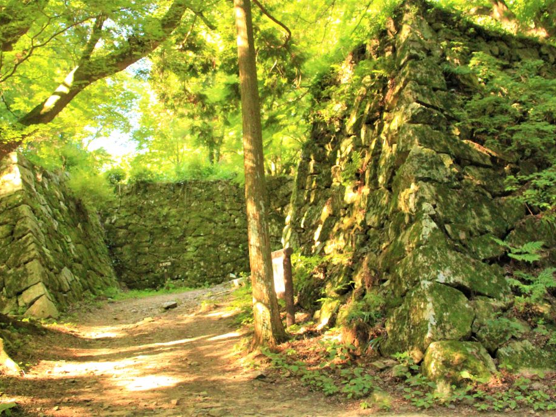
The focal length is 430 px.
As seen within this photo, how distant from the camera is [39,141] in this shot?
922 cm

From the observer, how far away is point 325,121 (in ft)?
30.4

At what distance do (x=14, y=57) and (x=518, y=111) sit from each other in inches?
299

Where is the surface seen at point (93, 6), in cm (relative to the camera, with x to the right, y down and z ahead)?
(-256, -280, 590)

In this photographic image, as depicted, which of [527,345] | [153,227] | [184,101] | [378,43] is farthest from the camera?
[153,227]

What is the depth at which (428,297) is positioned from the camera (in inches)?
194

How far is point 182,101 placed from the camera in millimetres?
9722

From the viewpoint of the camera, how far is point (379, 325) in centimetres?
533

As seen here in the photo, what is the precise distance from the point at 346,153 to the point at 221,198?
8.13 meters

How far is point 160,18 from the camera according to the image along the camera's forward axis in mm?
7531

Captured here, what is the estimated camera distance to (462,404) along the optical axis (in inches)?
157

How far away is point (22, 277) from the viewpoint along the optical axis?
28.6ft

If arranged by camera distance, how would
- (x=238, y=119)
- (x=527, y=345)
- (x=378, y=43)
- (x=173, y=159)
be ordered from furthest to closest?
(x=173, y=159)
(x=238, y=119)
(x=378, y=43)
(x=527, y=345)

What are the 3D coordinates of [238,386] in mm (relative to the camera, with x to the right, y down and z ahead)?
(-463, 2104, 5064)

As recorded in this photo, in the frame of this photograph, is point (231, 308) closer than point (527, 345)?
No

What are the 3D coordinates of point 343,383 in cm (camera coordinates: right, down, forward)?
(72, 193, 474)

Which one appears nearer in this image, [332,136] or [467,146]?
[467,146]

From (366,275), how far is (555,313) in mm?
2241

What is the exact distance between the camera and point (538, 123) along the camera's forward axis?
21.2ft

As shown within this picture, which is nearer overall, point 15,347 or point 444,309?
point 444,309

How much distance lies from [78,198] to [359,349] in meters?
10.8

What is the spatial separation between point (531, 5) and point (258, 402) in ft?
29.4

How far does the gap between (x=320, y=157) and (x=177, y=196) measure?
25.3 ft
